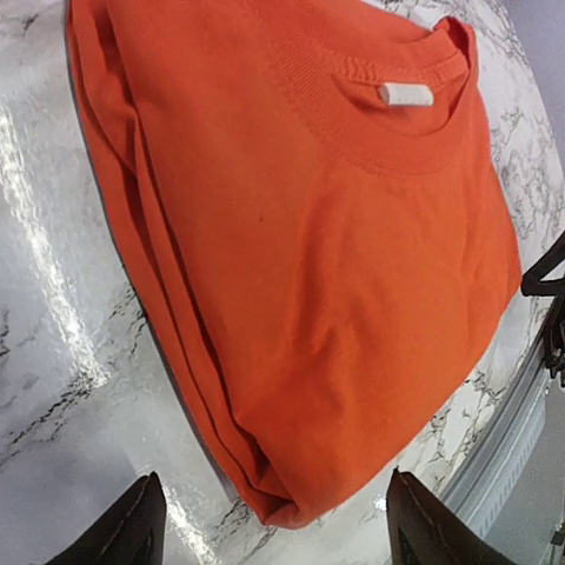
### To open up the sideways distance to the tiny white tag at pixel (394,93), should the arm shift right or left as seen by the wrist camera? Return JSON.
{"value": "left"}

### If the tiny white tag at pixel (394,93) gets towed away from the middle of the image, which side goes last, right or left? Return JSON.
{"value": "left"}

